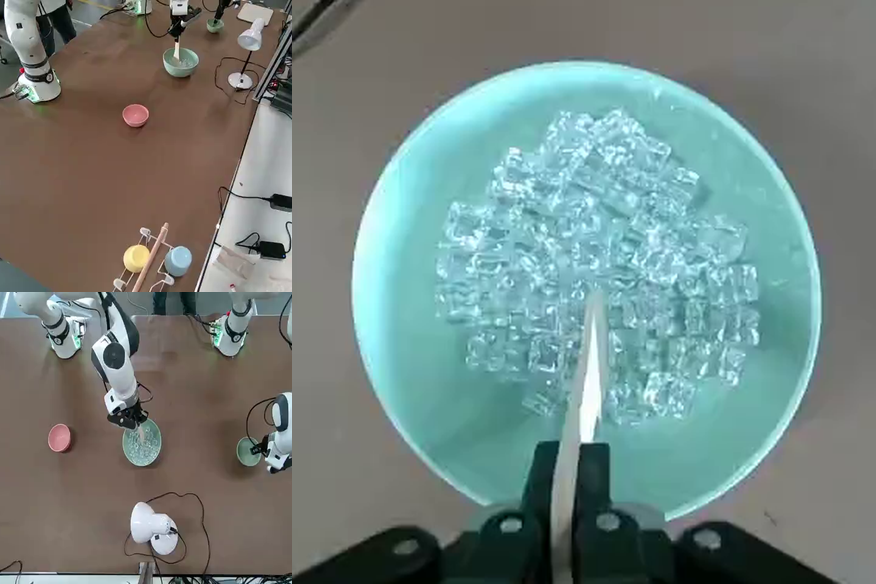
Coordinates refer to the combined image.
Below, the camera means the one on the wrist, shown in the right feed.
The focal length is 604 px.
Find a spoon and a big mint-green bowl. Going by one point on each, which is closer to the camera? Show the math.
Spoon: at (588, 370), depth ≈ 17.0 cm
Big mint-green bowl: at (422, 396), depth ≈ 28.1 cm
Depths: 17.0 < 28.1
Answer: spoon
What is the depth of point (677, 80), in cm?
32.7
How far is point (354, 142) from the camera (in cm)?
36.0
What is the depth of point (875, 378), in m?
0.33
